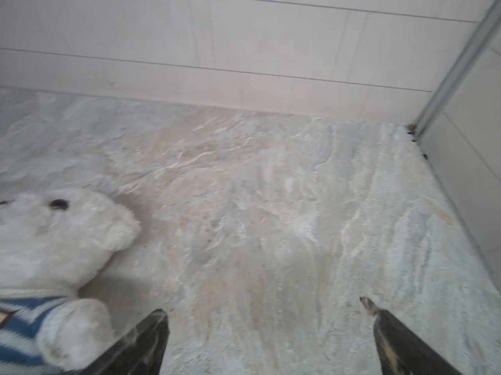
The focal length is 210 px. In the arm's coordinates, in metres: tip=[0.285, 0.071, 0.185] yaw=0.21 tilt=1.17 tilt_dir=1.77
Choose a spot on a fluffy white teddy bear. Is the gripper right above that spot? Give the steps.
Fluffy white teddy bear: pixel (49, 236)
Spot straight below the gripper: (257, 363)
Gap right in the picture ≈ -0.229 m
Gap up in the picture ≈ 0.099 m
Picture right, in the arm's axes = (cos(yaw), sin(yaw)) = (cos(0.21), sin(0.21)) = (0.978, 0.208)
Picture up, in the arm's axes = (-sin(yaw), cos(yaw)) = (-0.208, 0.978)
Move = gap right · picture right + gap up · picture up = -0.229 · (0.978, 0.208) + 0.099 · (-0.208, 0.978) = (-0.245, 0.049) m
Goal = tip + move = (0.285, 0.071) + (-0.245, 0.049) = (0.040, 0.120) m
Length of the move = √((-0.245)² + 0.049²) = 0.250 m
Lined up (within 0.02 m)? 0.250 ≥ 0.02, so no
